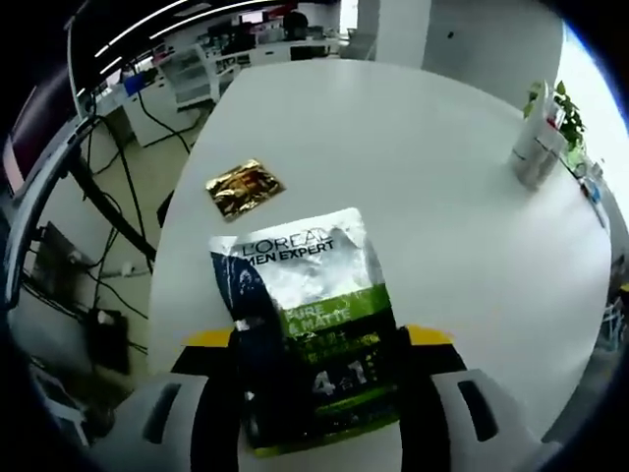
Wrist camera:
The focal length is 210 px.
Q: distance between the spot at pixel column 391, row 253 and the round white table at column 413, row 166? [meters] approximately 0.118 meters
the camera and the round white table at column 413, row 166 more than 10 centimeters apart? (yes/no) yes
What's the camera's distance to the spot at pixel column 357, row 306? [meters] approximately 0.122 meters
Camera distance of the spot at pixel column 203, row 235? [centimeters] approximately 15.5 centimeters
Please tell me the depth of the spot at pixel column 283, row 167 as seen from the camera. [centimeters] approximately 20.0 centimeters
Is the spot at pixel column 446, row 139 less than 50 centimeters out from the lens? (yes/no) yes
